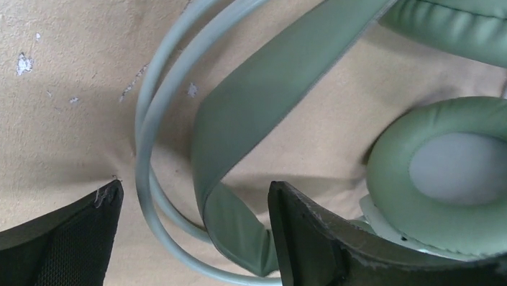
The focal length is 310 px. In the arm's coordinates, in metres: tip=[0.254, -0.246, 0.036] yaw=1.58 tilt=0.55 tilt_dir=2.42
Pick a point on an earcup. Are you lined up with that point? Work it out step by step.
Earcup: pixel (460, 21)
Going straight down, the gripper lands at: (186, 163)
Gap right in the image ≈ 0.090 m
Gap up in the image ≈ 0.077 m
Image right, in the arm's axes = (cos(yaw), sin(yaw)) = (cos(1.58), sin(1.58)) = (-0.009, 1.000)
Image up, in the arm's axes = (-sin(yaw), cos(yaw)) = (-1.000, -0.009)
Move = gap right · image right + gap up · image up = 0.090 · (-0.009, 1.000) + 0.077 · (-1.000, -0.009) = (-0.078, 0.089) m
New position = tip + move = (0.254, -0.246) + (-0.078, 0.089) = (0.176, -0.157) m
Distance to move = √((-0.078)² + 0.089²) = 0.118 m
Lined up (within 0.02 m)? 0.118 ≥ 0.02, so no
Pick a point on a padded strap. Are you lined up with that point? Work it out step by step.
Padded strap: pixel (248, 104)
Going straight down, the gripper lands at: (186, 163)
Gap right in the image ≈ 0.010 m
Gap up in the image ≈ 0.048 m
Image right, in the arm's axes = (cos(yaw), sin(yaw)) = (cos(1.58), sin(1.58)) = (-0.009, 1.000)
Image up, in the arm's axes = (-sin(yaw), cos(yaw)) = (-1.000, -0.009)
Move = gap right · image right + gap up · image up = 0.010 · (-0.009, 1.000) + 0.048 · (-1.000, -0.009) = (-0.048, 0.010) m
New position = tip + move = (0.254, -0.246) + (-0.048, 0.010) = (0.206, -0.236) m
Distance to move = √((-0.048)² + 0.010²) = 0.049 m
Lined up (within 0.02 m)? 0.049 ≥ 0.02, so no
